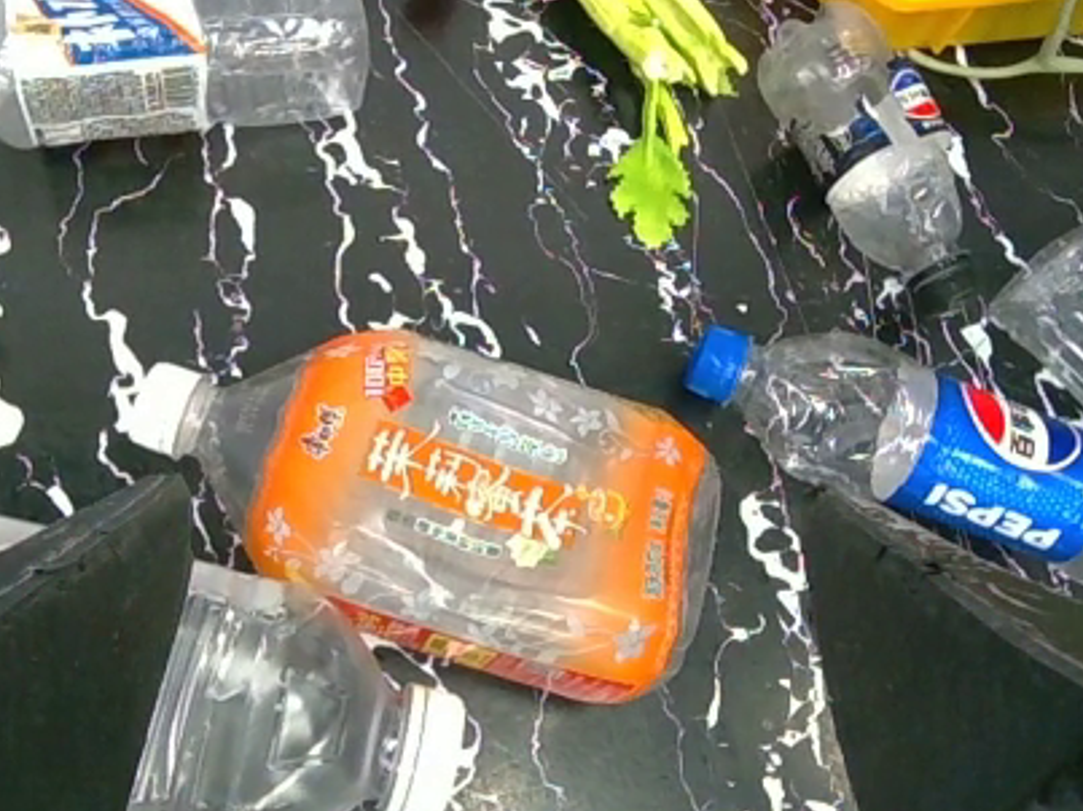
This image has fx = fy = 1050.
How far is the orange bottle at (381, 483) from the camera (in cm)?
35.4
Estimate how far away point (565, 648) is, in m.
0.331
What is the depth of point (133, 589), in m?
0.126
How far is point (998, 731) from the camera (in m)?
0.088
